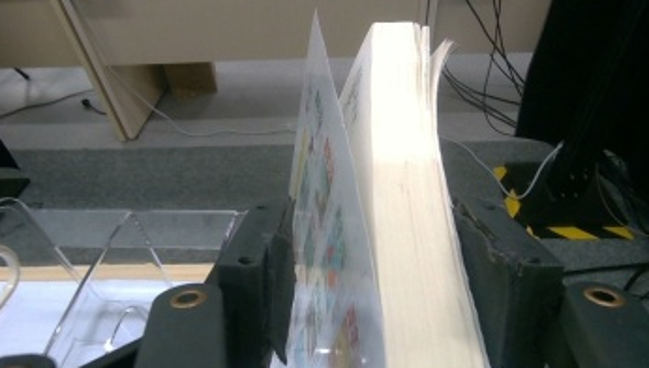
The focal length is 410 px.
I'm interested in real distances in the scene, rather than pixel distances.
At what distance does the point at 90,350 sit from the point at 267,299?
1.150 ft

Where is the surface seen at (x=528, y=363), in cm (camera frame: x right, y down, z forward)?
(3.7, 3.2, 7.1)

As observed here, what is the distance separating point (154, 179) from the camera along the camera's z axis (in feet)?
4.936

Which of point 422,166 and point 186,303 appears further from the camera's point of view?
point 422,166

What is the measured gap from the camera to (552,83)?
116.9 cm

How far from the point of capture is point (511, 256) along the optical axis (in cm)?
7.0

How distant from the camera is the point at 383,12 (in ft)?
4.349

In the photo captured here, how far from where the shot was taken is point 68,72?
2187 millimetres

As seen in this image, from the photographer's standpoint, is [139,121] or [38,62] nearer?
[38,62]

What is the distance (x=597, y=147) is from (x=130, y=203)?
149.8cm

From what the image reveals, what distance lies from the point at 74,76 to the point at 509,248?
2.527m

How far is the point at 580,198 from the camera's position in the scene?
4.233 feet

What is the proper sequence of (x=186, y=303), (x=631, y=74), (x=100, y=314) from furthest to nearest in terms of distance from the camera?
(x=631, y=74) > (x=100, y=314) > (x=186, y=303)

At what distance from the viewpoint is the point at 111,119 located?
5.407 feet

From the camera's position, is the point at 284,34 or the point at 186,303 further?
the point at 284,34

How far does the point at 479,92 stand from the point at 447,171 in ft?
1.877

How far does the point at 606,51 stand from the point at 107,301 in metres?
1.206

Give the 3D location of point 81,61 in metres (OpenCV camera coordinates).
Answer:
(-0.858, -0.433, 1.473)

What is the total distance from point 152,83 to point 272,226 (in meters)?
1.908

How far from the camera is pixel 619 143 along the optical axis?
1.221 metres

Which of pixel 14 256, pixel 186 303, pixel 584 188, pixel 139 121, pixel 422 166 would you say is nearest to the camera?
pixel 186 303

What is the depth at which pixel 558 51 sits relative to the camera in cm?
110.9

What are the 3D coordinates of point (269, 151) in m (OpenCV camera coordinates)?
(-0.214, -0.126, 1.599)
